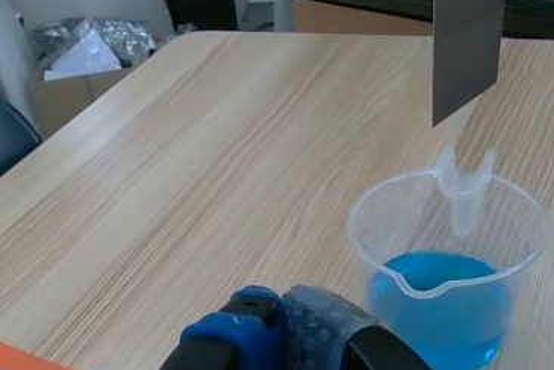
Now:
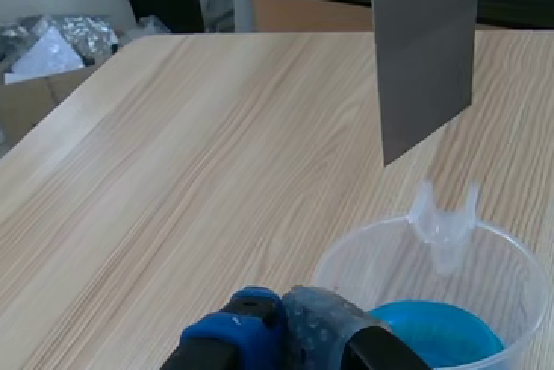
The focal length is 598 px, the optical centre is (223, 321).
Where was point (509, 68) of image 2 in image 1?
[530, 72]
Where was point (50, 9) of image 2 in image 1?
[92, 12]
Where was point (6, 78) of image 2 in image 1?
[46, 75]
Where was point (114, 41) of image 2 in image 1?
[151, 46]
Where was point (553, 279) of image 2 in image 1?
out of view
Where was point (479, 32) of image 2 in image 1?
[504, 39]
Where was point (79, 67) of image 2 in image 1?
[116, 68]
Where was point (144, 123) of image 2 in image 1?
[192, 106]
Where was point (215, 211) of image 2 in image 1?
[256, 181]
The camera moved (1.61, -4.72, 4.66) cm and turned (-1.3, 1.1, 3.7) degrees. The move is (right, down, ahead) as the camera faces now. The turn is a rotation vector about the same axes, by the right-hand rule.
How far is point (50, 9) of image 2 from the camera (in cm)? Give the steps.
Match in image 1: (92, 12)
Lens distortion: small
Without the rotation = (92, 12) rotated by (1.3, -1.1, -3.7) degrees = (58, 3)
Disparity in x = 58 - 50 = 8 px, too small to triangulate
Estimated depth ≈ 228.6 cm
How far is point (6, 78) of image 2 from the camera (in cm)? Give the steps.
Match in image 1: (46, 75)
Lens distortion: small
Without the rotation = (46, 75) rotated by (1.3, -1.1, -3.7) degrees = (15, 70)
Disparity in x = 15 - 6 = 9 px, too small to triangulate
Estimated depth ≈ 205.7 cm
